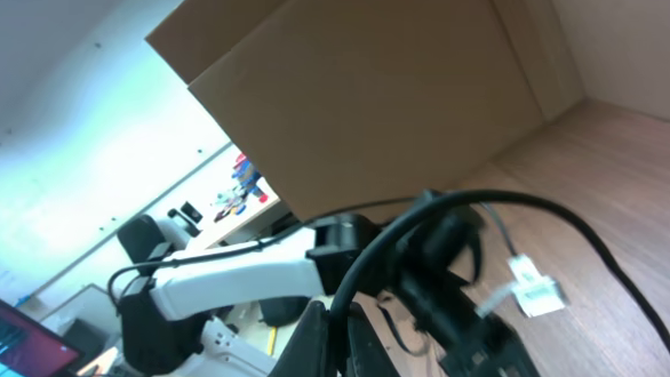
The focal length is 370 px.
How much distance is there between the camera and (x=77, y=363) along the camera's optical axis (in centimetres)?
198.3

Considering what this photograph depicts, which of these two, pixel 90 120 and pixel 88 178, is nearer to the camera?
pixel 90 120

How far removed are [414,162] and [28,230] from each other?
9.502ft

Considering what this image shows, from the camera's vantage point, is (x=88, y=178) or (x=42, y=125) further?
(x=88, y=178)

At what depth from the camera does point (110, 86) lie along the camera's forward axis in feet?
7.36

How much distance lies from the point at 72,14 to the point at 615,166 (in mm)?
2616

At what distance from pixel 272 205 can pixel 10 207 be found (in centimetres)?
190.7

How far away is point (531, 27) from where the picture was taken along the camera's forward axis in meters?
0.82

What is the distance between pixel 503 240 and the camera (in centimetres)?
73.7

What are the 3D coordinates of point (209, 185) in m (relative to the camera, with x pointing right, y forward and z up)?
(-0.858, 2.547, 0.021)

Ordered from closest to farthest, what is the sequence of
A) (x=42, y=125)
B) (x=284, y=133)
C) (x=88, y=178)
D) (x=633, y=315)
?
(x=633, y=315)
(x=284, y=133)
(x=42, y=125)
(x=88, y=178)

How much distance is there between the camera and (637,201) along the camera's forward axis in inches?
24.51

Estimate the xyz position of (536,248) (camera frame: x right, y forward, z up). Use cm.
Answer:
(37.1, 67.8, -11.0)

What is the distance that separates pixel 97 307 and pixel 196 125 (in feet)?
5.61

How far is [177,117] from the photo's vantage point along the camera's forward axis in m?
2.35

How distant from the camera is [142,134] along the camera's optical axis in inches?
93.66

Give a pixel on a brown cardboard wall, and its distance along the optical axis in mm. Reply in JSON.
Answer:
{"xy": [375, 82], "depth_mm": 882}

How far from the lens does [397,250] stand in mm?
379
